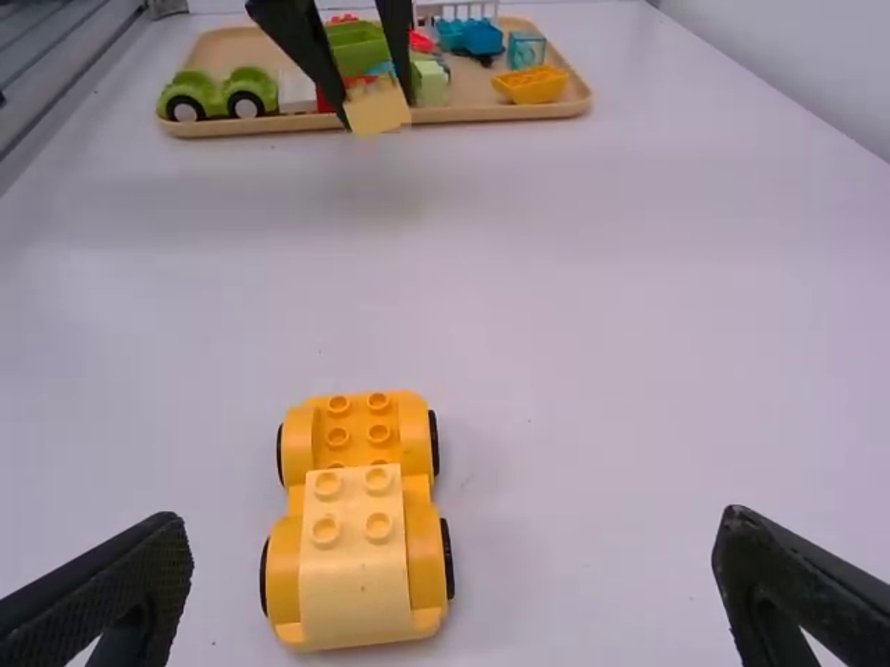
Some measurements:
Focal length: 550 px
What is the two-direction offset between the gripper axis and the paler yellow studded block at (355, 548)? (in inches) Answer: It's 1.1 inches left and 2.2 inches down in the gripper's frame.
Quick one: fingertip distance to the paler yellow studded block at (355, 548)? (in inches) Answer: I estimate 3.2 inches.
